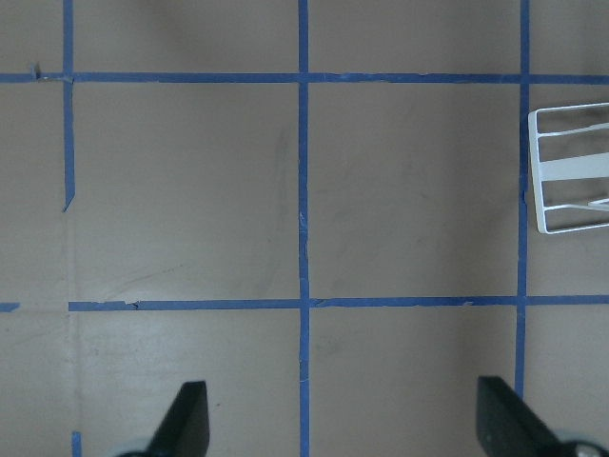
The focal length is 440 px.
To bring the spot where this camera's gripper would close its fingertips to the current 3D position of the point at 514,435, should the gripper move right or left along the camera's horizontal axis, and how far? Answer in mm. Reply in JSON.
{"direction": "right", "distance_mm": 45}

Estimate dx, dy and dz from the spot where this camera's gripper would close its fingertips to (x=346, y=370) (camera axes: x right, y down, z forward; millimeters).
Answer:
(30, 100, 324)

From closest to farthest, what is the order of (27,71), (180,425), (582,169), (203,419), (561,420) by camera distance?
(180,425)
(203,419)
(582,169)
(27,71)
(561,420)

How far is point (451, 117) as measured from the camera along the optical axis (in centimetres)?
47.4

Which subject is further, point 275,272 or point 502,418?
point 275,272

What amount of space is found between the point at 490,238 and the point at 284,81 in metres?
0.28

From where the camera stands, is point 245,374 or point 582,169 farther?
point 245,374

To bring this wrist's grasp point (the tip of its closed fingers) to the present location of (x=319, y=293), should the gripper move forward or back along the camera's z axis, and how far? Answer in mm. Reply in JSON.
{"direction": "forward", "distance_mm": 319}

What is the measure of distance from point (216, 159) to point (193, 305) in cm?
15.8

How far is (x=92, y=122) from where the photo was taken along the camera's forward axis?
461 mm

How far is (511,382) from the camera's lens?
492mm

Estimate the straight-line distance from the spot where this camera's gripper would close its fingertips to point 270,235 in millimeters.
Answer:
322

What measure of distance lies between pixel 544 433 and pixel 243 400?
16.40 inches

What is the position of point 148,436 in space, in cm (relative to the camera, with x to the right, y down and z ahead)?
(-17.6, 23.1, 47.9)

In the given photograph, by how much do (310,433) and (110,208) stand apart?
0.33 metres

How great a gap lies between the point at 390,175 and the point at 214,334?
0.842 feet

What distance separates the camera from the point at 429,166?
1.562 feet

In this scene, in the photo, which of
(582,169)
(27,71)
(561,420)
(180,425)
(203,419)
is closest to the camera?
(180,425)

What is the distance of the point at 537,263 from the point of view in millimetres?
486

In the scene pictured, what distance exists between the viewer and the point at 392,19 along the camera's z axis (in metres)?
0.47

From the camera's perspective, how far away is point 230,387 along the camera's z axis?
0.48m

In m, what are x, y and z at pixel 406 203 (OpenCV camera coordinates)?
(0.105, -0.024, 0.477)

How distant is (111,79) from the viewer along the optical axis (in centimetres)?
46.0

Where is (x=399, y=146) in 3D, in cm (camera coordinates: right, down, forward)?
(9.6, -8.6, 47.4)

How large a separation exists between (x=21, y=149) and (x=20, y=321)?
0.18m

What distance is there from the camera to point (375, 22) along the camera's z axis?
0.47 m
